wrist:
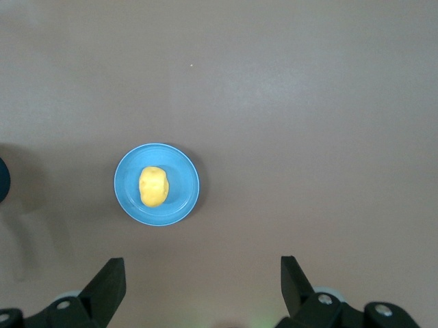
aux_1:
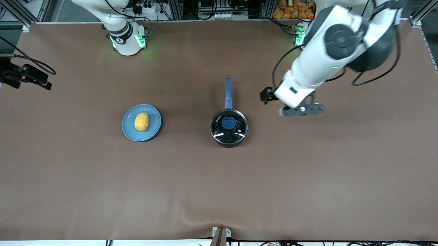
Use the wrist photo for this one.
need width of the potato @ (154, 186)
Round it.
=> Approximately 6 cm
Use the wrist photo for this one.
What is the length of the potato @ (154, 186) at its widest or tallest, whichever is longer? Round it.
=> Approximately 9 cm
